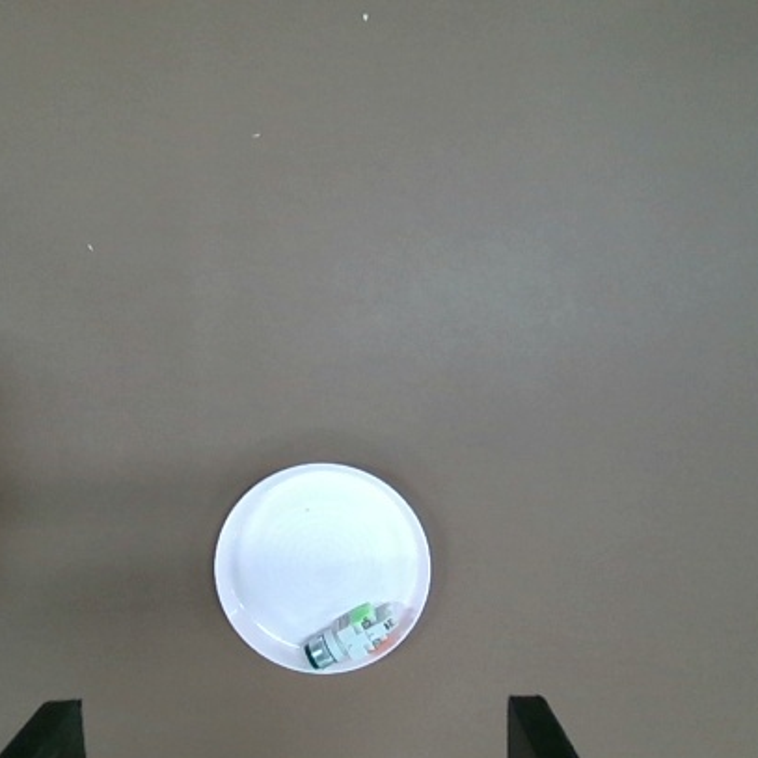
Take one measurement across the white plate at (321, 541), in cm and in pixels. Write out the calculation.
Actual span ≈ 18.4 cm
Opposite edges: (215, 568), (429, 568)
Apparent span = 429 - 215 = 214 px
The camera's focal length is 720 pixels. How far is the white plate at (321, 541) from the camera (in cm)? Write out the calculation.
Distance from the camera = focal length · actual span / apparent span = 720 · 18.4 / 214 = 61.9 cm
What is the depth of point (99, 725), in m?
0.65
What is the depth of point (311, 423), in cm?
62.0
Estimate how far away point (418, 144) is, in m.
0.59
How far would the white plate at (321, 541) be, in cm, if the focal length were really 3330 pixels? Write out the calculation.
Distance from the camera = focal length · actual span / apparent span = 3330 · 18.4 / 214 = 286.3 cm
